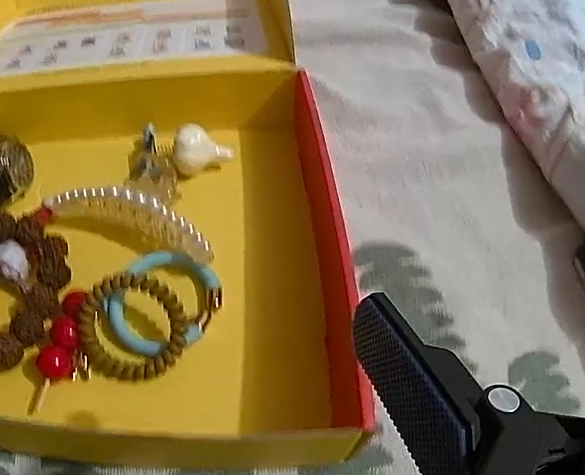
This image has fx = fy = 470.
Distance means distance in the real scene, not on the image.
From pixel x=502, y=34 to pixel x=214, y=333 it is 359 mm.
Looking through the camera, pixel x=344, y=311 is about 213 mm away.
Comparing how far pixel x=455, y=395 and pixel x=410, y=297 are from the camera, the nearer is pixel x=455, y=395.
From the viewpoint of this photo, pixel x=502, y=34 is 385 mm away.
